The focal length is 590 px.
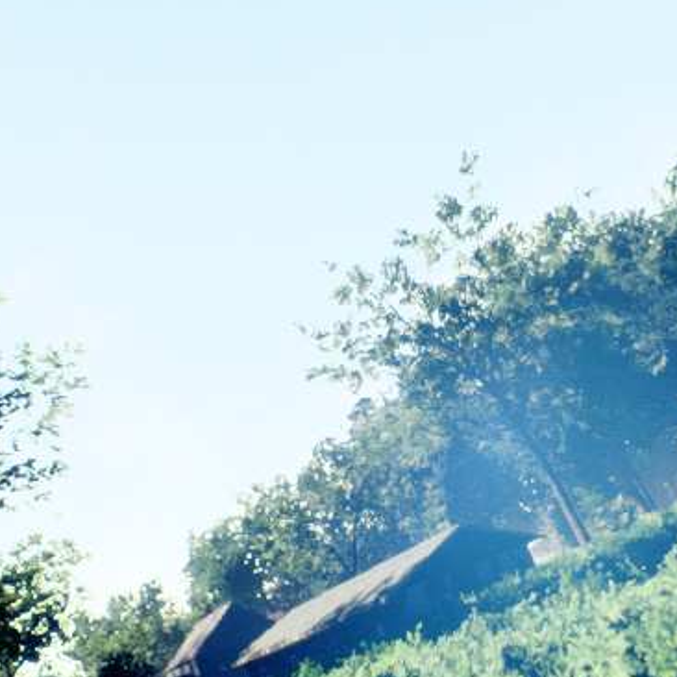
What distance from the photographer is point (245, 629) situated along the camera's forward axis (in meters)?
65.4

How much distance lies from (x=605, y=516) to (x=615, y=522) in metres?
1.29

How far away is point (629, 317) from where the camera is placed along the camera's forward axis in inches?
2392

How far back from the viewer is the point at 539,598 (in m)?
21.4

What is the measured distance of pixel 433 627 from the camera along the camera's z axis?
1888cm

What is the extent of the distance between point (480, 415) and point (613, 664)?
69938 mm

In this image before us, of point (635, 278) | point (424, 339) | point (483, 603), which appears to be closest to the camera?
point (483, 603)

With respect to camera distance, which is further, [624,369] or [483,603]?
[624,369]

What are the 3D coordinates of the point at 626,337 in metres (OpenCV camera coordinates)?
(33.02, -0.04, 64.22)

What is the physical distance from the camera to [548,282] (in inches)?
1406

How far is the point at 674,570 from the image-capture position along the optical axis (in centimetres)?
439

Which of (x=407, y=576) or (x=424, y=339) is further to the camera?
(x=424, y=339)

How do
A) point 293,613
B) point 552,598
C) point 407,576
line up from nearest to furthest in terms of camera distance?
point 552,598, point 407,576, point 293,613

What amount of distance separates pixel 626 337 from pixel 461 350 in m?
36.1

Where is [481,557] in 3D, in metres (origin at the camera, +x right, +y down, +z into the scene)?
(8.00, 12.26, 30.79)

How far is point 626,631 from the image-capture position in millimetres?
4860

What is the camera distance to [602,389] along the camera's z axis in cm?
6484

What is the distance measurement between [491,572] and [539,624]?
85.4ft

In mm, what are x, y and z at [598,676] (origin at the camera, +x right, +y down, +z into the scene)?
(2439, 3182, 4890)

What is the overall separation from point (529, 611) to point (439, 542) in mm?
23311

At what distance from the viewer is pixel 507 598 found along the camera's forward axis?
21.0 metres

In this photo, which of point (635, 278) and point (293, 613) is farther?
point (635, 278)

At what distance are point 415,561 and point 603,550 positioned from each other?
949cm
